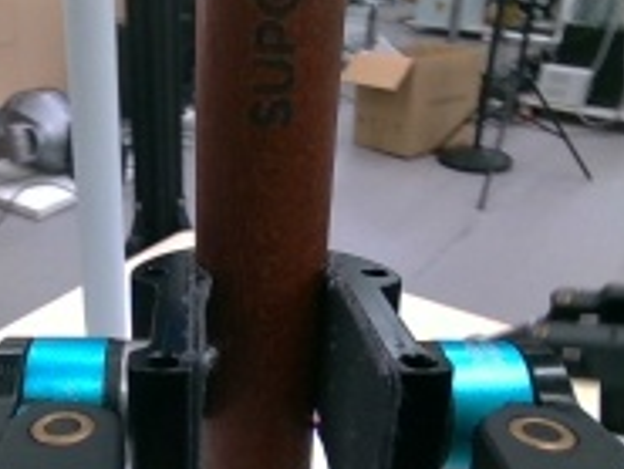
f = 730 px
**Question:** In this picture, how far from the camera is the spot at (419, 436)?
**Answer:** Somewhere near 8 centimeters.

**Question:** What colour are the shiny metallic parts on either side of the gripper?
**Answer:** Bright blue (turquoise)

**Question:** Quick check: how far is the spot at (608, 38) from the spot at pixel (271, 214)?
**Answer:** roughly 378 centimeters

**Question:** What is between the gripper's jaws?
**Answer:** A brown cylindrical rod or handle

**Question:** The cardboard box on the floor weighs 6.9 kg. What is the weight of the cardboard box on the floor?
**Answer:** 6.9 kg

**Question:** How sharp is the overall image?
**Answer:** The image is rather soft and low in resolution, with a blurry background.

